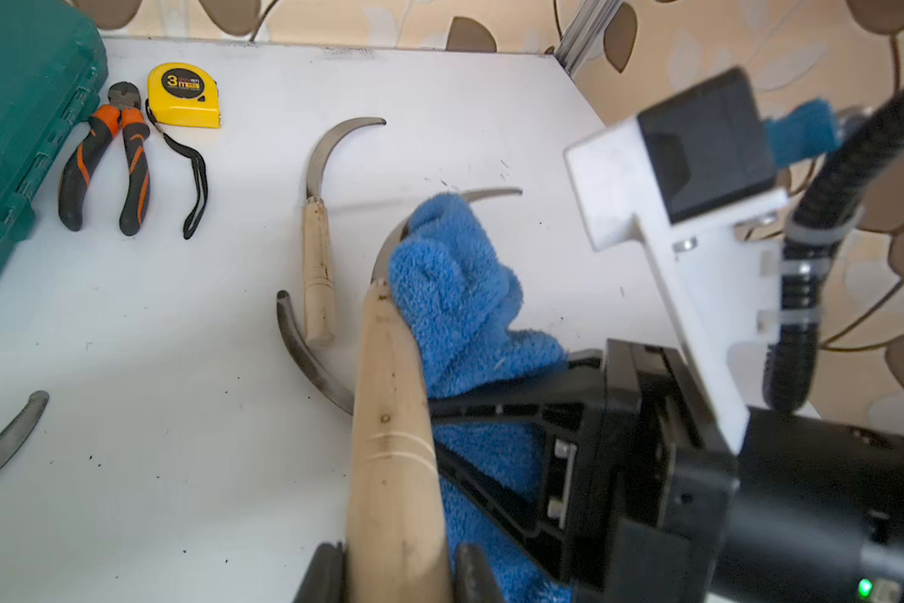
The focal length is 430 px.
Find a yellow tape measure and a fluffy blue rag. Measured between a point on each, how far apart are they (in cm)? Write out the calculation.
Yellow tape measure: at (183, 96), depth ≈ 37.5 cm
Fluffy blue rag: at (458, 297), depth ≈ 16.0 cm
Offset across the image ≈ 27.8 cm
Depth offset = 37.5 − 16.0 = 21.5 cm
Distance = √(offset across the image² + depth offset²) = √(27.8² + 21.5²) = 35.1 cm
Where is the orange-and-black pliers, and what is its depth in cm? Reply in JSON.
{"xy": [120, 114], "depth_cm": 35.8}
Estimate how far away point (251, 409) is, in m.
0.298
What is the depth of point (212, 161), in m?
0.383
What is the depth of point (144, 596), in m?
0.237
